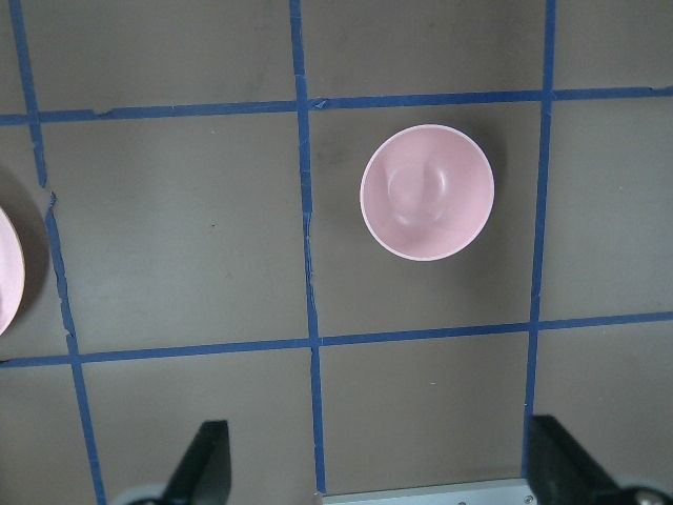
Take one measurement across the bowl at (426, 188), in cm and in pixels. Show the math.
Real size ~ 12.0 cm
Opposite edges: (426, 124), (426, 260)
Size in the image = 260 - 124 = 136 px
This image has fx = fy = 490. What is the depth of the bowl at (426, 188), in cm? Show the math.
Depth = focal length * real size / size in the image = 490 * 12.0 / 136 = 43.2 cm
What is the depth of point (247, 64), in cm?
44.0
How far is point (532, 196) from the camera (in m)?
0.490
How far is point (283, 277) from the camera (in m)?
0.490
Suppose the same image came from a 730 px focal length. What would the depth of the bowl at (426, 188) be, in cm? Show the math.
Depth = focal length * real size / size in the image = 730 * 12.0 / 136 = 64.4 cm
